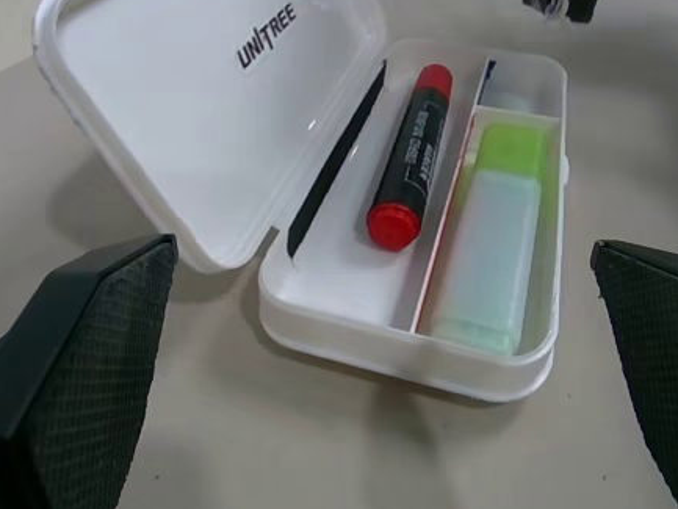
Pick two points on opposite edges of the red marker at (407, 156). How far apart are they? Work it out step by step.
True size: about 1.8 cm
Opposite edges: (390, 152), (436, 163)
Size in the image = sqrt((436 - 390)^2 + (163 - 152)^2) = 47 px
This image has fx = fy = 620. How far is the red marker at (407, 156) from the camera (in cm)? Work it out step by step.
Depth = focal length * true size / size in the image = 620 * 1.8 / 47 = 23.7 cm
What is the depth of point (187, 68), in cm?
18.8
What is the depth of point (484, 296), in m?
0.18
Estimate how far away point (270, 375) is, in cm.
17.8
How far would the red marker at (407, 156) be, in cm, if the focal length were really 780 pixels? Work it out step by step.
Depth = focal length * true size / size in the image = 780 * 1.8 / 47 = 29.9 cm
